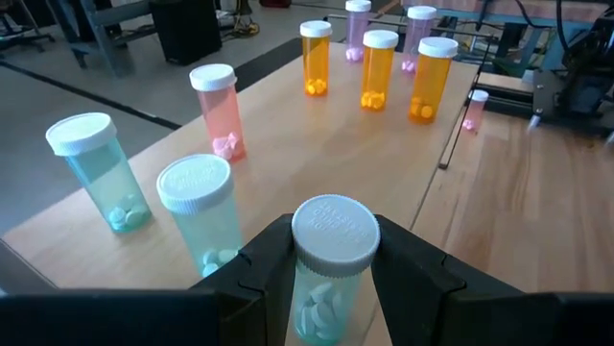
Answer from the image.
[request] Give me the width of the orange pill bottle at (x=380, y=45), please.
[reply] 0.022 m
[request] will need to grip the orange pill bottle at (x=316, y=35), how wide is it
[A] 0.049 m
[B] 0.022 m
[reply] [B] 0.022 m
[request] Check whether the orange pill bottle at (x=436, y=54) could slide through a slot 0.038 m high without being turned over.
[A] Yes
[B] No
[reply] [B] No
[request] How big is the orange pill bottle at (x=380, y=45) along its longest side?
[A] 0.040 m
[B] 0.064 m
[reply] [B] 0.064 m
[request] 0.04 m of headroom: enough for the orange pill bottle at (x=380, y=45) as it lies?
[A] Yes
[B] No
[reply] [B] No
